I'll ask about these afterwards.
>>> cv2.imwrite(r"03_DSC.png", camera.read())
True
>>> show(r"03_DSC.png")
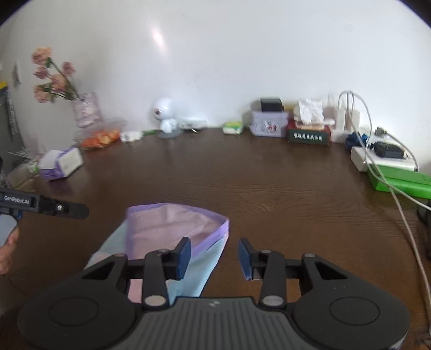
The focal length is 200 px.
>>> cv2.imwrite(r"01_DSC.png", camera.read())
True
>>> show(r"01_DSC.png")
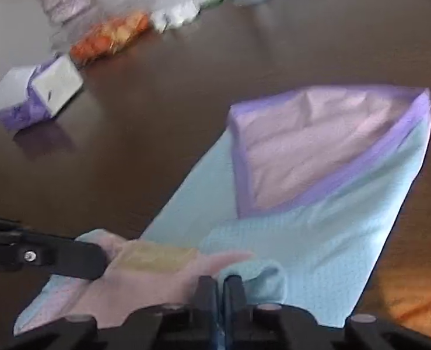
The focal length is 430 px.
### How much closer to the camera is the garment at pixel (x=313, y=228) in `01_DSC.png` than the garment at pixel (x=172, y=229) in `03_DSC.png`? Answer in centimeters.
4.5

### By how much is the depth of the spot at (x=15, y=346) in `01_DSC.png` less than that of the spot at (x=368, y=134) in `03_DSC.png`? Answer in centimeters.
28.5

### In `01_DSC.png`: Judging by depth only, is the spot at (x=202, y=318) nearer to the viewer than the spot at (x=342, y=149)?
yes

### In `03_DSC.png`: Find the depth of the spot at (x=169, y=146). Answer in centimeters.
54.6

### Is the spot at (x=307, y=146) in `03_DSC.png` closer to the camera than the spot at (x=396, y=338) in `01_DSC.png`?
no

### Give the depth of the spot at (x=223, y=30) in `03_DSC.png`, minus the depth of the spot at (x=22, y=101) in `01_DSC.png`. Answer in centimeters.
-19.5

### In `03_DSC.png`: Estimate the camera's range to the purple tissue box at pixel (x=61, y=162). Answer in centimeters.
47.7

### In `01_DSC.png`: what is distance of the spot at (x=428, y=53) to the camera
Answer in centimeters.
30.9

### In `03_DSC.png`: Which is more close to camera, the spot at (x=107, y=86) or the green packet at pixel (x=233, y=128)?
green packet at pixel (x=233, y=128)

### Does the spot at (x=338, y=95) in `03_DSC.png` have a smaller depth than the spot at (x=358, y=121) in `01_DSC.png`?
no

